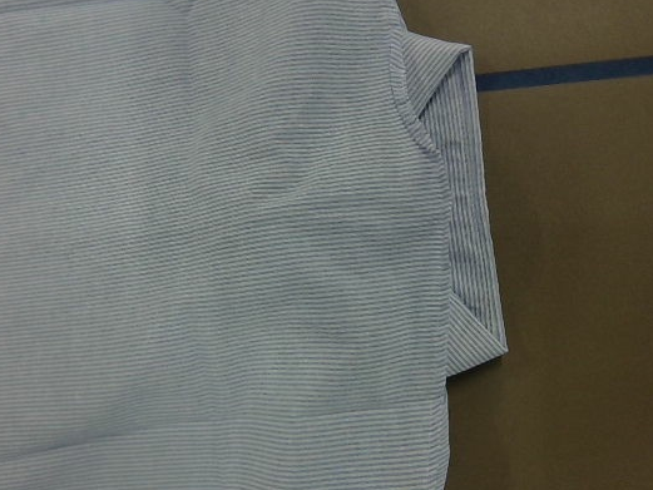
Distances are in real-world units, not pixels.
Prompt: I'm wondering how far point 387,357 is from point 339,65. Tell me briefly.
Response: approx 0.16 m

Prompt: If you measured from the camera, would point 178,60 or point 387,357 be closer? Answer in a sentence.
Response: Point 387,357 is closest.

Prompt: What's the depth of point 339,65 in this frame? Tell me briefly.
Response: Approximately 0.32 m.

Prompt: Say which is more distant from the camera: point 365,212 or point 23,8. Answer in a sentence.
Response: I think point 23,8.

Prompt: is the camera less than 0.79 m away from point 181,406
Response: yes

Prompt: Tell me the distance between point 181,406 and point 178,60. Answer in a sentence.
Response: I'd say 0.20 m.

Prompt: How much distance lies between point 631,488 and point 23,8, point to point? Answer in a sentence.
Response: That's roughly 0.45 m.

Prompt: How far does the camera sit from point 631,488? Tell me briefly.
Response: About 0.29 m.

